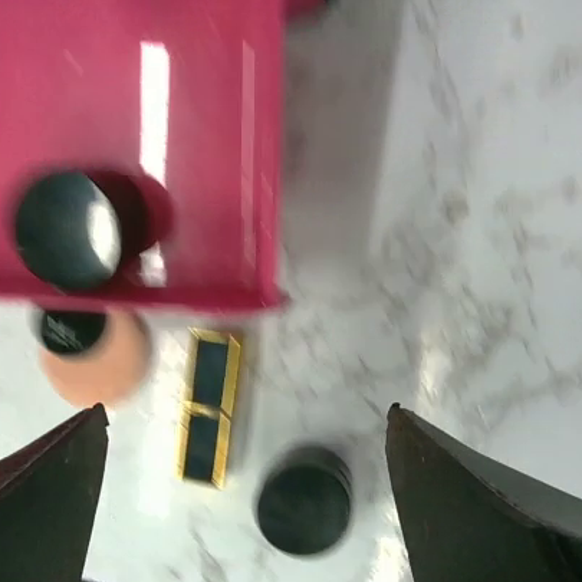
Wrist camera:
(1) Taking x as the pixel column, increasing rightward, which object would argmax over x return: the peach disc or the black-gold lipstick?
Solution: The black-gold lipstick
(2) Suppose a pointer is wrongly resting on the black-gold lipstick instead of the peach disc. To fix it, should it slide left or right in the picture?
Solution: Left
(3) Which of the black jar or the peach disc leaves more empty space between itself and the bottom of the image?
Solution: The peach disc
